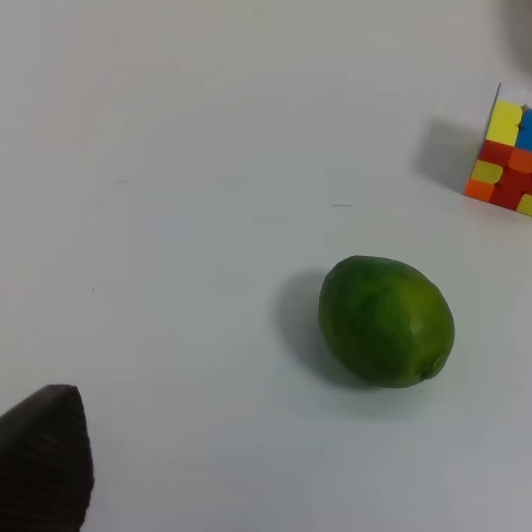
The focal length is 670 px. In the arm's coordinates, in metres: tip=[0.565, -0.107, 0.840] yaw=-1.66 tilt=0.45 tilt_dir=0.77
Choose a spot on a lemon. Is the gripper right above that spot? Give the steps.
Lemon: at (387, 320)
Where the gripper would land: (459, 317)
Gap right in the image ≈ -0.026 m
Gap up in the image ≈ -0.003 m
Image right, in the arm's axes = (cos(yaw), sin(yaw)) = (cos(-1.66), sin(-1.66)) = (-0.089, -0.996)
Image up, in the arm's axes = (-sin(yaw), cos(yaw)) = (0.996, -0.089)
Move = gap right · image right + gap up · image up = -0.026 · (-0.089, -0.996) + (-0.003) · (0.996, -0.089) = (-0.001, 0.026) m
Goal = tip + move = (0.565, -0.107) + (-0.001, 0.026) = (0.564, -0.081) m
Distance to move = √((-0.001)² + 0.026²) = 0.026 m
Lined up (within 0.02 m)? 0.026 ≥ 0.02, so no
